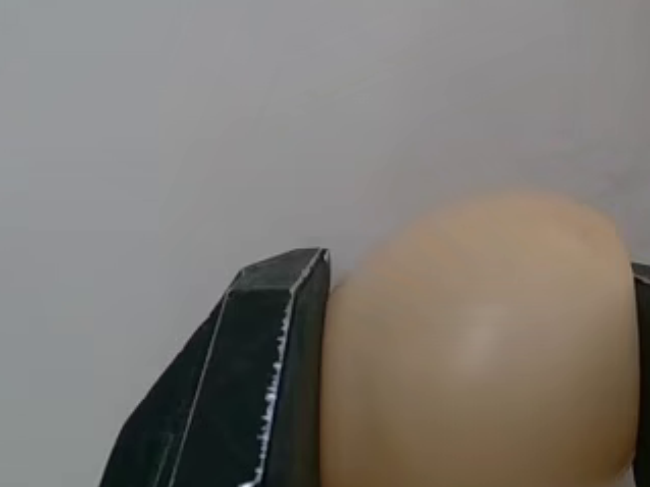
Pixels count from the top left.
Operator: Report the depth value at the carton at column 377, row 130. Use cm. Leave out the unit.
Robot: Can't see any carton.
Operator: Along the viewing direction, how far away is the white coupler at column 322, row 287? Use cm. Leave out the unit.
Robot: Not in this picture.
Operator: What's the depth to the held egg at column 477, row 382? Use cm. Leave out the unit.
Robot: 7.6
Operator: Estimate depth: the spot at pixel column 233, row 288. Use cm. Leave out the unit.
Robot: 8.2
